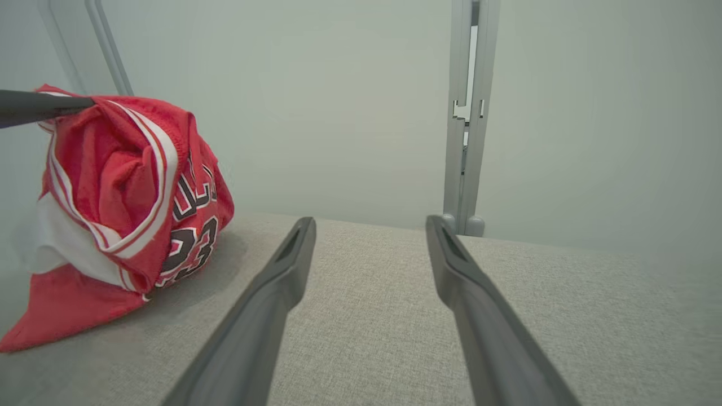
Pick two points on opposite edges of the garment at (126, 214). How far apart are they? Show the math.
Actual span ≈ 20.8 cm
Edge pixels: (109, 320), (146, 99)
Span in the image = √((146 - 109)² + (320 - 99)²) = 224 px
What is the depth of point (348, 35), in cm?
54.5
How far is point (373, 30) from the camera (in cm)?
52.7
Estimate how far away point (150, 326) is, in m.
0.248
